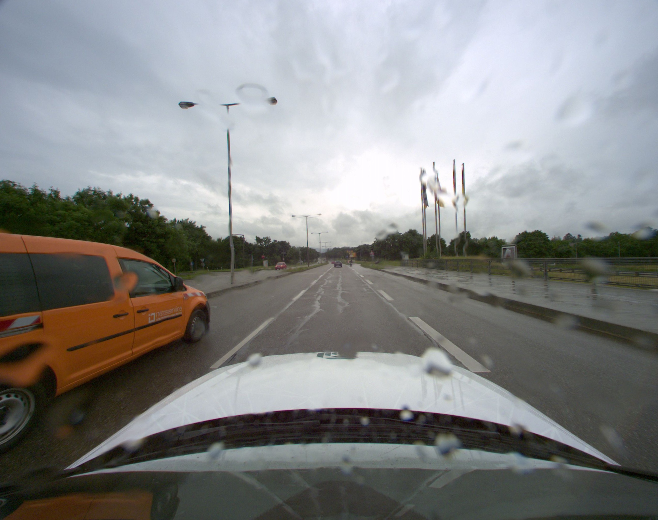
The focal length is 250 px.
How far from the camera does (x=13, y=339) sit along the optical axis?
6.70 feet

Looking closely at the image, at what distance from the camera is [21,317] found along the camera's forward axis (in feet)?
6.87

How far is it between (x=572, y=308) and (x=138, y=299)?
8.83 metres

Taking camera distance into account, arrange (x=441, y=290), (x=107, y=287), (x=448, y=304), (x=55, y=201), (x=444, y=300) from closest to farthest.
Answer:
(x=107, y=287) → (x=448, y=304) → (x=444, y=300) → (x=441, y=290) → (x=55, y=201)

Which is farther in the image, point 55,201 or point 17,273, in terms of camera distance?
point 55,201

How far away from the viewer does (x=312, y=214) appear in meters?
46.8

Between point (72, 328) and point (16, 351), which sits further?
point (72, 328)

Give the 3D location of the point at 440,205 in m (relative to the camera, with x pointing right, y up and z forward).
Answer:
(24.01, 11.70, 55.21)

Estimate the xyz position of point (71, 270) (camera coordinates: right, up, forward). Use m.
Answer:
(-2.68, -0.12, 2.51)

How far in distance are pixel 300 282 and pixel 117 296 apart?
1367cm

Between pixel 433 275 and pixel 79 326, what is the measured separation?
18.3 meters

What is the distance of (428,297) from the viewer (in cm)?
945

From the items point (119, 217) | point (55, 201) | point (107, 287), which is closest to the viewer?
point (107, 287)

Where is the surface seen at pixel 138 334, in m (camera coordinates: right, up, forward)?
(-2.60, -0.99, 3.28)

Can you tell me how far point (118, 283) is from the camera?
313 centimetres

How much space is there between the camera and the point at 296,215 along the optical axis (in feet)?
154

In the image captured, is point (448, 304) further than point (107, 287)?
Yes

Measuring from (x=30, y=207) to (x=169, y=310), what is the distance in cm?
2416

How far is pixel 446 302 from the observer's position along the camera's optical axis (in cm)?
845

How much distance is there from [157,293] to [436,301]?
8061 millimetres

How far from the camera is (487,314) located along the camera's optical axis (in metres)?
6.51

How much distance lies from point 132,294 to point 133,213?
97.9 feet

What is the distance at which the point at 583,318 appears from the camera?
17.3 feet
